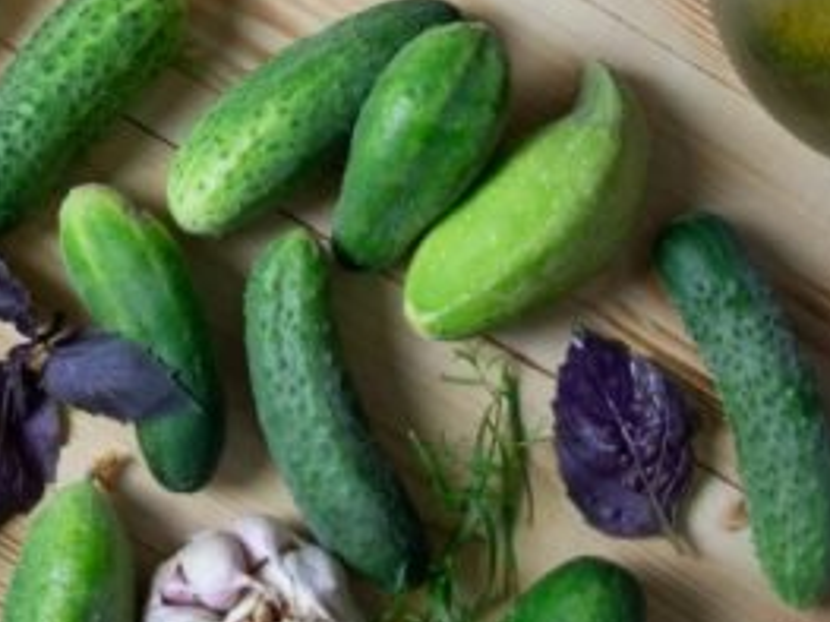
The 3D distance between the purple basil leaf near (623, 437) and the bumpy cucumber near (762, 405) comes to 40 mm.
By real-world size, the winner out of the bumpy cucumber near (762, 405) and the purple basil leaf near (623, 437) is the bumpy cucumber.
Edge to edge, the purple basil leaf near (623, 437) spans 39 mm.
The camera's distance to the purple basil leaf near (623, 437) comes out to 848 mm.
